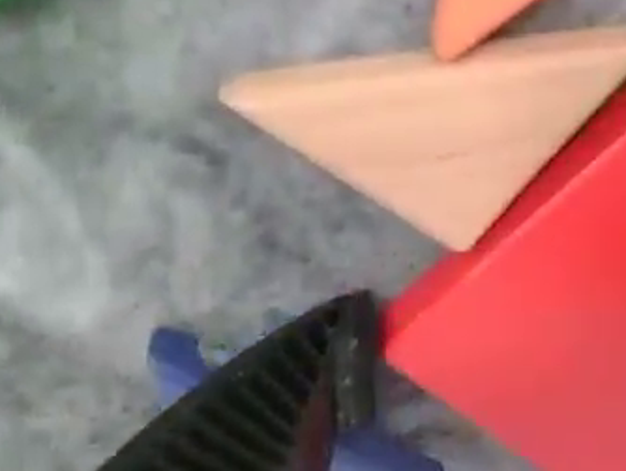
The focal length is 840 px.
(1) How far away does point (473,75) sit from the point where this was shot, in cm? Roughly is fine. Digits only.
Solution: 9
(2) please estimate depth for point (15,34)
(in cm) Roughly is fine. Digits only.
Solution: 10
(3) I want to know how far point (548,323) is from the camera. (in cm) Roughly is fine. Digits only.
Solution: 11
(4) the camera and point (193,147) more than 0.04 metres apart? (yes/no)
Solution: yes
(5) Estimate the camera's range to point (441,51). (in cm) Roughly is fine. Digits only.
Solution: 9
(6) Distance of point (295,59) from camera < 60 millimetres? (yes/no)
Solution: no
